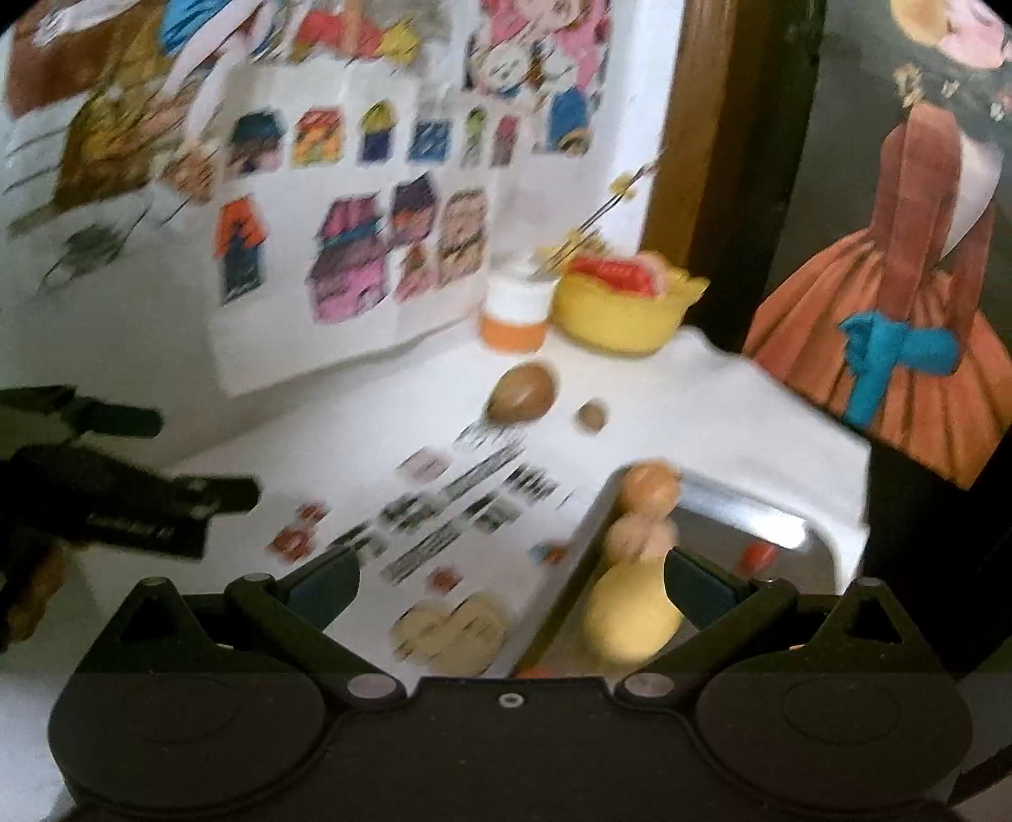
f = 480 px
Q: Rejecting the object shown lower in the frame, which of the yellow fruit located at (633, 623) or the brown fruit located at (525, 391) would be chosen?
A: the brown fruit
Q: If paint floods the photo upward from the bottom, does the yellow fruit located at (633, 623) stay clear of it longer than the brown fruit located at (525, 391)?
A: no
